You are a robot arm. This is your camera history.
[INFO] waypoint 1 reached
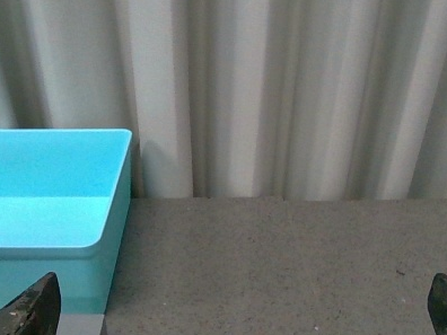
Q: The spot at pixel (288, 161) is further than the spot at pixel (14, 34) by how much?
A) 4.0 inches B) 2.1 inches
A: A
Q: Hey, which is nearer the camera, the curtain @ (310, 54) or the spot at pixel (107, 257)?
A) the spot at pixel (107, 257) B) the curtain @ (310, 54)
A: A
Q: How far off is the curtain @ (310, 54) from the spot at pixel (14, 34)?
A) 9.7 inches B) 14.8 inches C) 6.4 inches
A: B
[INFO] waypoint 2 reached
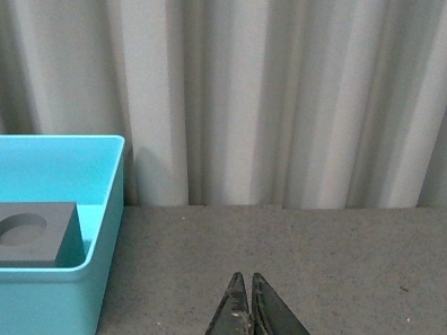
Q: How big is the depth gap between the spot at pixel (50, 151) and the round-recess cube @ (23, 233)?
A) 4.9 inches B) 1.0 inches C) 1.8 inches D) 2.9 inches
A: A
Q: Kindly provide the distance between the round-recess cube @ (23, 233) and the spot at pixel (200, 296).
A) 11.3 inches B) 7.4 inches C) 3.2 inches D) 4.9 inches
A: B
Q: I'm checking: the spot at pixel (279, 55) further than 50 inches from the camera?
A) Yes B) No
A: B
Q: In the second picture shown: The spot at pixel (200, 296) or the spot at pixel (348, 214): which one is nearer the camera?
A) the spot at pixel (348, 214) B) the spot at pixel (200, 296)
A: B
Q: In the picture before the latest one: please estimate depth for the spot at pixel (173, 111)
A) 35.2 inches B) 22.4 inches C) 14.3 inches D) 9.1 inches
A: B
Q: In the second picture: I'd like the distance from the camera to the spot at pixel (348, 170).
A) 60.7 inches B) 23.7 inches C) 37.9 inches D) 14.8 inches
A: B
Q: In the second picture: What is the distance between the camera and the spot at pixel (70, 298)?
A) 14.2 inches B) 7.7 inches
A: A
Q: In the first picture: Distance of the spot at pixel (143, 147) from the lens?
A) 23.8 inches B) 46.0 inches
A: A
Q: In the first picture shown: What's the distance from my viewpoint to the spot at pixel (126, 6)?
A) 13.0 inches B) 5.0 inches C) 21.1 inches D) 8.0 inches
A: C
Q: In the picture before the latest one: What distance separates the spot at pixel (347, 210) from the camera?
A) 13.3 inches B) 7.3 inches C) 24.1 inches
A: C
